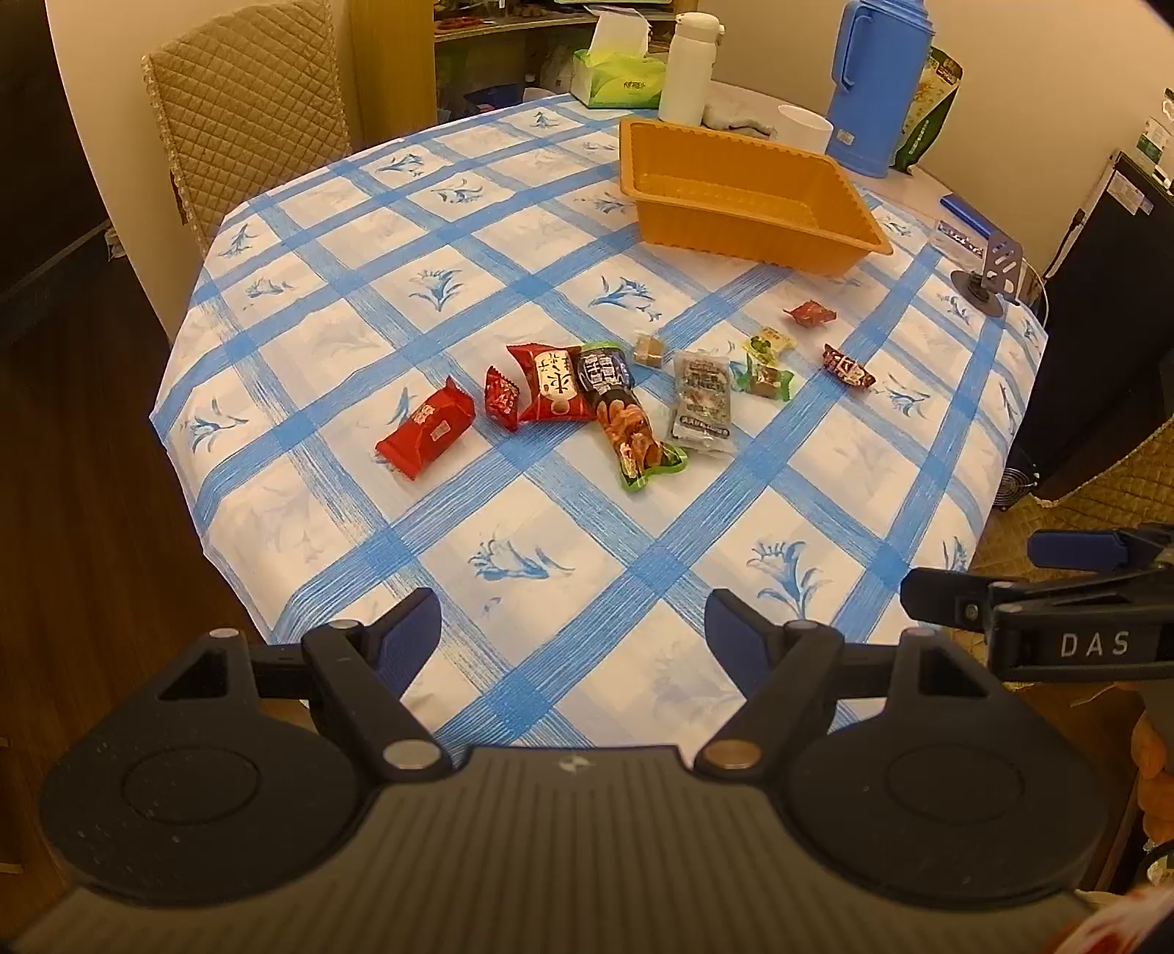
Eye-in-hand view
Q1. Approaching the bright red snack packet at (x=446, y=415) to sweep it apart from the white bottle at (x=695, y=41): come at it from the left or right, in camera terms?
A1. Right

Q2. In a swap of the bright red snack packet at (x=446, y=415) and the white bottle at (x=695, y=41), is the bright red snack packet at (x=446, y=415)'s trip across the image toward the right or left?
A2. Right

